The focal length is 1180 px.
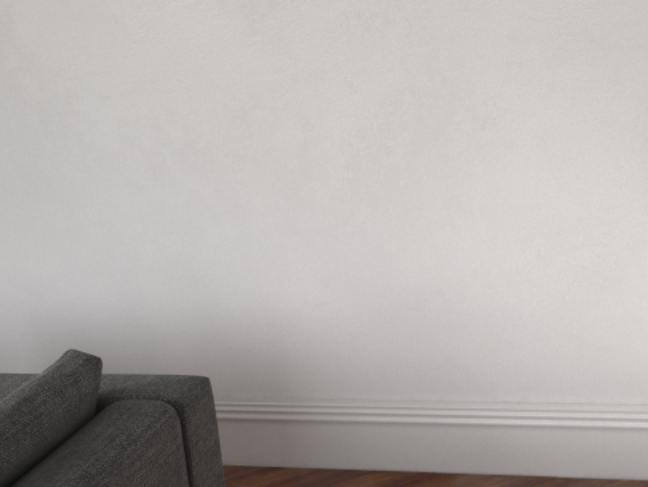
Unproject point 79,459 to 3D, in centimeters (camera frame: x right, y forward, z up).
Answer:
(-51, 242, -45)

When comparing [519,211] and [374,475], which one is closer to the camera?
[519,211]

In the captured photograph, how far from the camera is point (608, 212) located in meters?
3.49

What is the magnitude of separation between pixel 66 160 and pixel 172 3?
2.10ft

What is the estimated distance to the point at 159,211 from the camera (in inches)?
152

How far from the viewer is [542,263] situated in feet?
11.7

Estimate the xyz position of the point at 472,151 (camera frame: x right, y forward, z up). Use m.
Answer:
(0.43, 3.55, 0.27)

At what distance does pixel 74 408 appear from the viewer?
2.59m

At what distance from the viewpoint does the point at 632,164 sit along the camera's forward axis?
3440mm

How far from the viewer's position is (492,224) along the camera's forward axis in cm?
359

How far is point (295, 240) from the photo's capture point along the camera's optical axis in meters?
3.76

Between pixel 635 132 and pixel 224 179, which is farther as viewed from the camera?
pixel 224 179

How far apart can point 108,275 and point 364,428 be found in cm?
100

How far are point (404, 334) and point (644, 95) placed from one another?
39.2 inches

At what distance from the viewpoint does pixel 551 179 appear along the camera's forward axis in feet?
11.5

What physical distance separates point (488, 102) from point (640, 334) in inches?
32.2

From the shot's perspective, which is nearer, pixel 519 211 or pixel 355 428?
pixel 519 211

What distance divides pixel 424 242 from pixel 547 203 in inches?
15.1

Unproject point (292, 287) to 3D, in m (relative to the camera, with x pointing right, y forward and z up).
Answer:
(-0.10, 3.81, -0.14)

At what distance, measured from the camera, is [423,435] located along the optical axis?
12.4ft

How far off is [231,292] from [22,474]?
1518 mm
